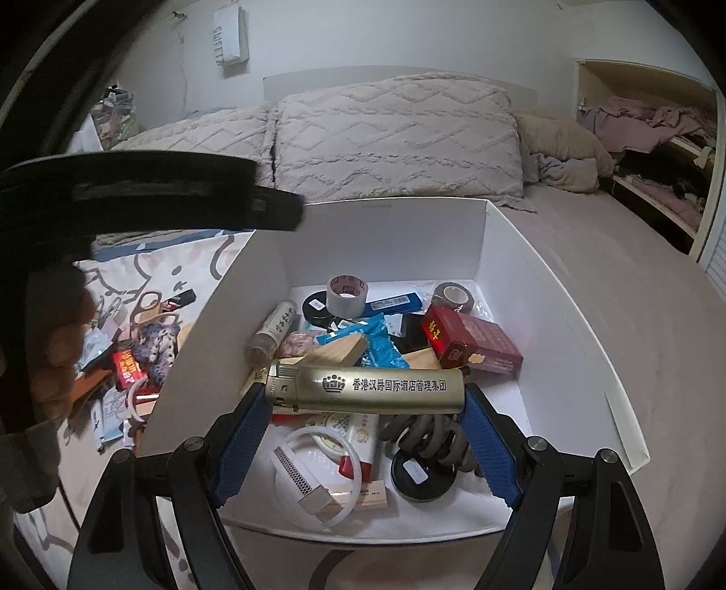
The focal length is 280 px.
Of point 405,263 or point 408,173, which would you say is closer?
point 405,263

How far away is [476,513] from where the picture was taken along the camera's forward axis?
0.16 metres

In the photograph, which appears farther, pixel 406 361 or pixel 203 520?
pixel 406 361

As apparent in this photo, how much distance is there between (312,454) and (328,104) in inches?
30.37

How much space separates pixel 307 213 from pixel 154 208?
0.907 ft

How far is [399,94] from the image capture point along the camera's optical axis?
1.862ft

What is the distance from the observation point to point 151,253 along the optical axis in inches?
18.22

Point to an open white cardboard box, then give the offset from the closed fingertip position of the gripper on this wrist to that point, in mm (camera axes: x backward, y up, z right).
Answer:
[501, 253], offset (-139, 98, 143)

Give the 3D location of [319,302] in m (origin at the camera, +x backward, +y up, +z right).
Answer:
(-0.320, 0.012, -0.053)

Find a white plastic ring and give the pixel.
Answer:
[325,472]

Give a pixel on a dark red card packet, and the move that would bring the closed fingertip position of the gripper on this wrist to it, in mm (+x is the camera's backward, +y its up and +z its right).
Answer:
[469, 342], offset (-83, 12, 82)

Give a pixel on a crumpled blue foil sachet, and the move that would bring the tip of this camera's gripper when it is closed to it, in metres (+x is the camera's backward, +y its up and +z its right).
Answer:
[379,341], offset (-0.116, 0.011, 0.011)

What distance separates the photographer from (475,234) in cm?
31.6

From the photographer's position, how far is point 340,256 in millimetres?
345

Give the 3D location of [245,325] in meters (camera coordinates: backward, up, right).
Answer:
(-0.240, -0.012, -0.110)

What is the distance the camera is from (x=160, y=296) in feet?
1.24

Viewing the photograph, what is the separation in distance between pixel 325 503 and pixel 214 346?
13.6cm

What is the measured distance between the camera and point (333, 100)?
58.7 cm

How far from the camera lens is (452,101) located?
21.93 inches

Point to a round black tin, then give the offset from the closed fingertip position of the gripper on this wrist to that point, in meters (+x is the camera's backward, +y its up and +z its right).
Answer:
(421, 476), offset (-0.042, -0.079, 0.039)

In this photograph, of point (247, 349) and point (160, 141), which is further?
point (160, 141)

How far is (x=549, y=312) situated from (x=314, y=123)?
702mm
